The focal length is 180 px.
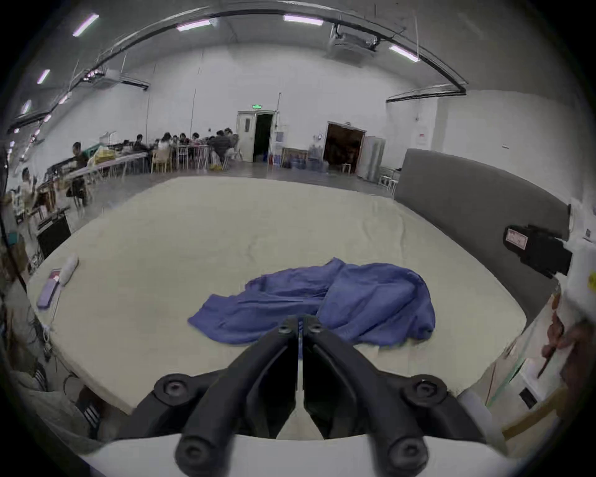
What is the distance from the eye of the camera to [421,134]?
18.449 ft

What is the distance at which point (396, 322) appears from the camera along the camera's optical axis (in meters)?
0.273

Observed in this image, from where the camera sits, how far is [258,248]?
490 mm

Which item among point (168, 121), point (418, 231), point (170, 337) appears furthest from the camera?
point (168, 121)

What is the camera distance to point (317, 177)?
17.185ft

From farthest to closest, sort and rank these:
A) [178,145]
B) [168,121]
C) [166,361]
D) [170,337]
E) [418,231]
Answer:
[168,121], [178,145], [418,231], [170,337], [166,361]

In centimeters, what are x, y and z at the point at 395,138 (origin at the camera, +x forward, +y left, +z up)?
(624.6, -431.3, 446.5)

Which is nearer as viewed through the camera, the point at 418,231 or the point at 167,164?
the point at 418,231

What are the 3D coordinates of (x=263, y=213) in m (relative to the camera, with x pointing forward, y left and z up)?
(0.713, 0.142, 0.105)

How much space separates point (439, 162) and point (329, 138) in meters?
6.604

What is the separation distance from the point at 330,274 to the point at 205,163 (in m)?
5.369

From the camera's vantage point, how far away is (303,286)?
1.210 feet

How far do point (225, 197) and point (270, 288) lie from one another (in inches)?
25.61

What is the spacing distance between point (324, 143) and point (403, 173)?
5910 millimetres

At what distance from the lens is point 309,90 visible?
5.156 metres

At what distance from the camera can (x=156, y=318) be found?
236 mm

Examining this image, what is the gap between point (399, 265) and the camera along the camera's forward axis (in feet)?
1.646

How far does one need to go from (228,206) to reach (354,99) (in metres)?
7.599

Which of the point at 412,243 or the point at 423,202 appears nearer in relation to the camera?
the point at 412,243

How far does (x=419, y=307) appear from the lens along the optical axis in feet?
0.932

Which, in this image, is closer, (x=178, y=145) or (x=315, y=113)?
(x=178, y=145)

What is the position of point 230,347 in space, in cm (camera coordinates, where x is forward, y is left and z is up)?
(23.4, 10.8, -17.1)

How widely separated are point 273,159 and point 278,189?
594.7 cm
